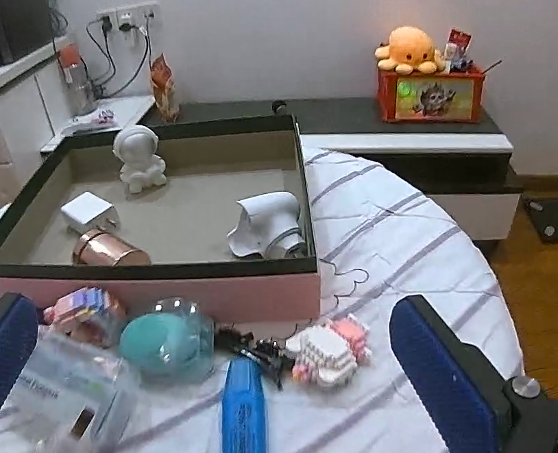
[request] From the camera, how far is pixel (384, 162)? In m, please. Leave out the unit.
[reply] 1.168
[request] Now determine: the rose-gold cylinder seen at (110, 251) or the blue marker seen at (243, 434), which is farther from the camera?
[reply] rose-gold cylinder
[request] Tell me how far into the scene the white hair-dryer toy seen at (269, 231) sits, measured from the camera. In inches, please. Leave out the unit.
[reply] 12.9
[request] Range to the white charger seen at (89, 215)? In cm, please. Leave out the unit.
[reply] 37.8
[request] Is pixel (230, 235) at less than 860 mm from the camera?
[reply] Yes.
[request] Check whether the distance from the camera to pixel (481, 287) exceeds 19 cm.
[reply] Yes.
